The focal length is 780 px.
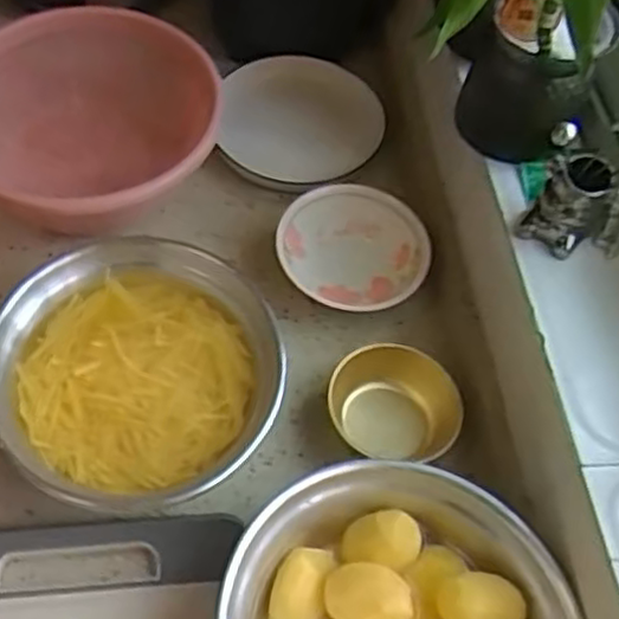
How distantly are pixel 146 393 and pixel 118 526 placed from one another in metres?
0.11

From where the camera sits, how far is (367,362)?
29.31 inches

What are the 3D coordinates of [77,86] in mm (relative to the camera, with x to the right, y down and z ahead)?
(-266, -255, 860)

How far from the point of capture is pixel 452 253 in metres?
0.81

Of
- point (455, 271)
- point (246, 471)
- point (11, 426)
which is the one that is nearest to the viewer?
point (11, 426)

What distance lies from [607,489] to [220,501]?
305 mm

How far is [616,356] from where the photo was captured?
2.148ft

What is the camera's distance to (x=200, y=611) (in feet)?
2.05

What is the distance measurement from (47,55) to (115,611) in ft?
1.95

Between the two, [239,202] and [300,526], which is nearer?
[300,526]

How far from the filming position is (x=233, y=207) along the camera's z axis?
0.87m

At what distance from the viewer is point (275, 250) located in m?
0.80

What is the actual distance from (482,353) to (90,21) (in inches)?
21.18

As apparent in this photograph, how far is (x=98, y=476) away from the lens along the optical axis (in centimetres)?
63.1

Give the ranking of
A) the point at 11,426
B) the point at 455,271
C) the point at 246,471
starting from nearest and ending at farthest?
the point at 11,426 < the point at 246,471 < the point at 455,271

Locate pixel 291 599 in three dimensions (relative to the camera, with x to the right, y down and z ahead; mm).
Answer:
(-16, 225, 615)

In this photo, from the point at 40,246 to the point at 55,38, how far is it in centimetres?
24.3

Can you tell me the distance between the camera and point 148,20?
0.82 metres

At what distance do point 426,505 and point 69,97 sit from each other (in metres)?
0.59

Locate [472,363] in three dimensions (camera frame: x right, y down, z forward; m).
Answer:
(0.147, 0.050, 0.749)

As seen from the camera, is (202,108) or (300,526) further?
(202,108)

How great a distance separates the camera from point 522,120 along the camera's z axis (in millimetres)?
710
